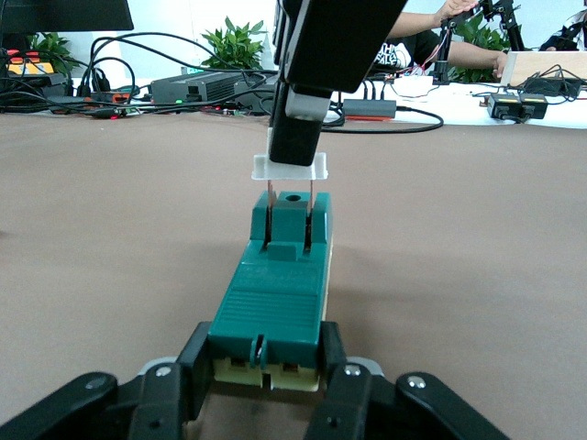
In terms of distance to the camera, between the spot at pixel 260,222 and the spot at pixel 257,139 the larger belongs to the spot at pixel 257,139.
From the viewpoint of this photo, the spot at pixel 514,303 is 19.1 centimetres away.
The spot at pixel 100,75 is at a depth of 75.5 centimetres.
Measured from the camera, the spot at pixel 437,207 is 29.9 centimetres away.
